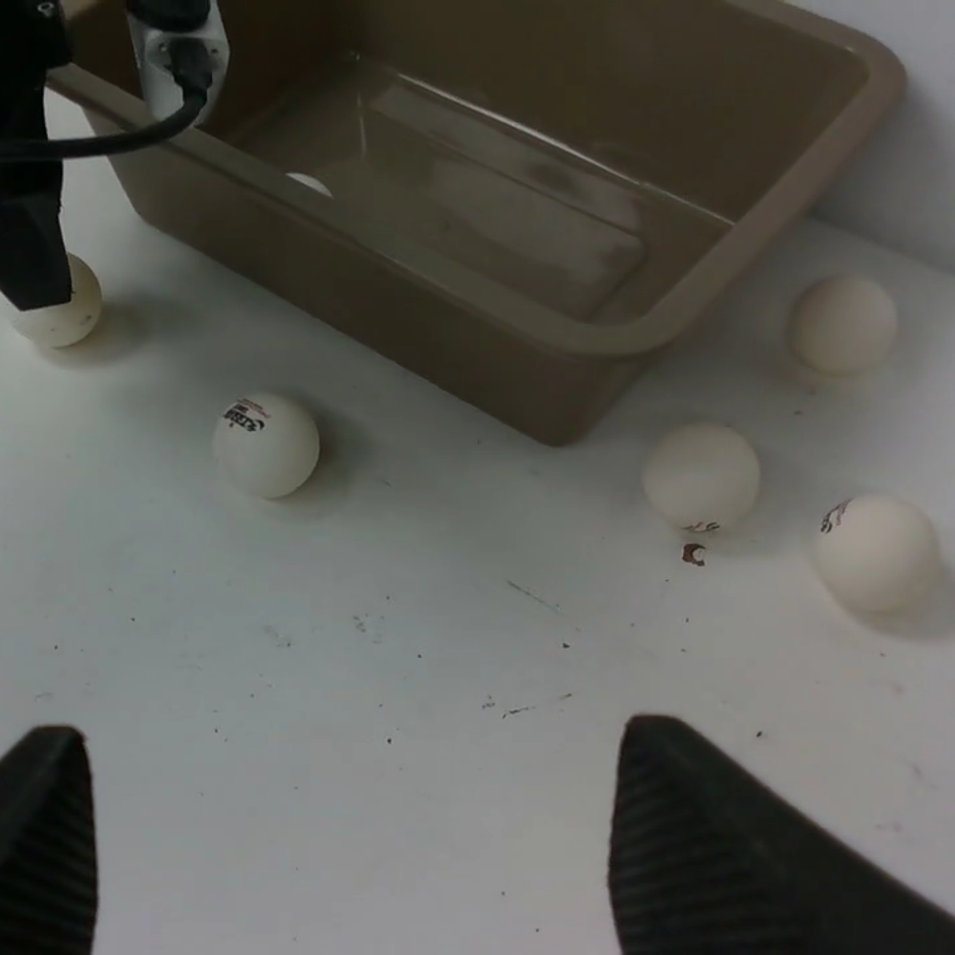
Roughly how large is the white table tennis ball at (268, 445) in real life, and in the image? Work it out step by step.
Real size: about 3.9 cm
Endpoints: (229, 406), (304, 481)
Size in pixels = sqrt((304 - 229)^2 + (481 - 406)^2) = 106 px
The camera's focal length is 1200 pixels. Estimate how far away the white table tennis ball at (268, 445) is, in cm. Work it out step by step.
Distance from the camera = focal length * real size / size in pixels = 1200 * 3.9 / 106 = 44.2 cm
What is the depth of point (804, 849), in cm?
8.9
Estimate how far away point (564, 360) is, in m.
0.409
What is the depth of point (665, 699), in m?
0.408
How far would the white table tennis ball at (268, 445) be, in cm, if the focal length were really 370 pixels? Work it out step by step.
Distance from the camera = focal length * real size / size in pixels = 370 * 3.9 / 106 = 13.6 cm
